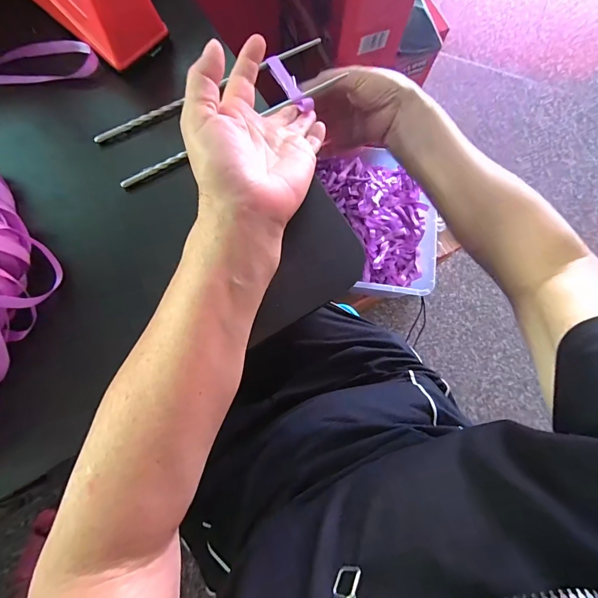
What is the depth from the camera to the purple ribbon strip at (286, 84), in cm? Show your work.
Opposite edges: (266, 58), (309, 111)
True span across the view ≈ 6.1 cm
Span in the image = √((309 − 266)² + (111 − 58)²) = 68 px
Focal length ≈ 360 px
Depth = focal length × true span ÷ span in the image = 360 × 6.1 ÷ 68 = 32.3 cm
